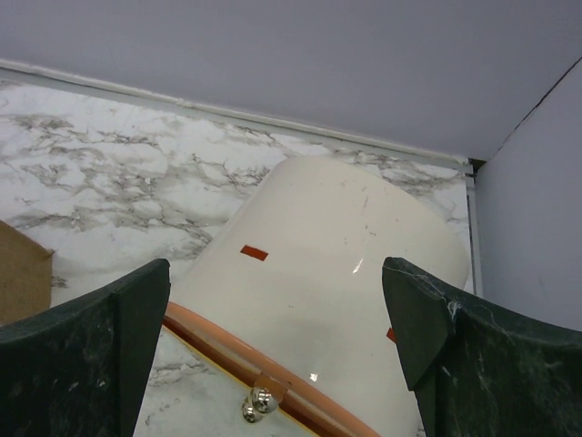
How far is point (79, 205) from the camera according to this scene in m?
0.52

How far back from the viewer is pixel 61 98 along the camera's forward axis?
610 millimetres

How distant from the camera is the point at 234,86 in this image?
1.983 ft

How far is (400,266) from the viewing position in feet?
0.43

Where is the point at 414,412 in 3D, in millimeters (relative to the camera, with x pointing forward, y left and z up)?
(229, -79, -124)

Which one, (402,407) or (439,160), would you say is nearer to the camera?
(402,407)

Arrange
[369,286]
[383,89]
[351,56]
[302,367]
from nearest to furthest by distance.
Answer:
1. [302,367]
2. [369,286]
3. [351,56]
4. [383,89]

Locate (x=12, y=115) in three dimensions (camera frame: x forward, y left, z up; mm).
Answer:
(583, 462, 173)

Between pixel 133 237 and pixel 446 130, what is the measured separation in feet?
1.73

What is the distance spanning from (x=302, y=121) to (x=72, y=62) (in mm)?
417

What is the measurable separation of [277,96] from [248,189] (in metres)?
0.17

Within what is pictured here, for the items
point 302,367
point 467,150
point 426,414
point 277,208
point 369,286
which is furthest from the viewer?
point 467,150

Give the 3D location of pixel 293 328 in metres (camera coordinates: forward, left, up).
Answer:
(0.220, 0.000, -0.066)

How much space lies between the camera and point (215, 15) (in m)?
0.51

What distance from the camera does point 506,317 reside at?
0.274ft

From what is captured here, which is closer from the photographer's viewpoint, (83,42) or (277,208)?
(277,208)

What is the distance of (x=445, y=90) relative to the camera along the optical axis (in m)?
0.54

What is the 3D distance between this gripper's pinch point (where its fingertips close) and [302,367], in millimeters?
91

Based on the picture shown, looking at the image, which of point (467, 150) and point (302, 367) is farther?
point (467, 150)

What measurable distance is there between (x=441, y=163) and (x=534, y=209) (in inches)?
7.04

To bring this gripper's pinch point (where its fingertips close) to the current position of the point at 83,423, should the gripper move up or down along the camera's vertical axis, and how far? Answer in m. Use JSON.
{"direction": "down", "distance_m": 0.030}

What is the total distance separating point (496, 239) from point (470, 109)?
21.2cm

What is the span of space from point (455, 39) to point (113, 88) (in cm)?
56.1

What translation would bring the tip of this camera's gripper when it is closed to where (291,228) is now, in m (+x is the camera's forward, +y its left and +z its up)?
(0.113, -0.006, 0.012)

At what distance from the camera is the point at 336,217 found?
26.5cm

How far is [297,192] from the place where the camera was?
285 mm

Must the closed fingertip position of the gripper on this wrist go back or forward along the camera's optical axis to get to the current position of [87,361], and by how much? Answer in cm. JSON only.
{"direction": "back", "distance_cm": 6.3}
